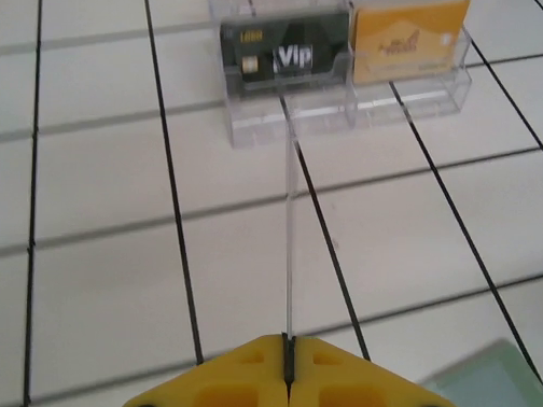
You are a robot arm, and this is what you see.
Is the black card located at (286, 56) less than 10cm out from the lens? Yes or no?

no

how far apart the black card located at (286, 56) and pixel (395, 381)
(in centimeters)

27.7

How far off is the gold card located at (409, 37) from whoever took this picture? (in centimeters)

31.9

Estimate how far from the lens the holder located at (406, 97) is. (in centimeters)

36.1

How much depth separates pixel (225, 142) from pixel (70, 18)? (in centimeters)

6.7

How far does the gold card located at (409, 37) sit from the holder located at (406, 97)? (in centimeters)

5.6

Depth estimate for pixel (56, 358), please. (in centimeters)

25.6

